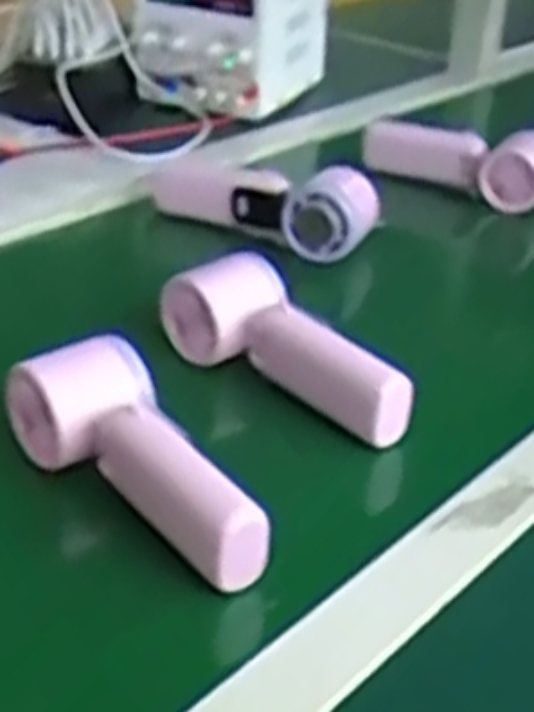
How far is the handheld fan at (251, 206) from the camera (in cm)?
88.8
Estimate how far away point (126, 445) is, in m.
0.527
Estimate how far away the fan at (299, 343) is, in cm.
66.8
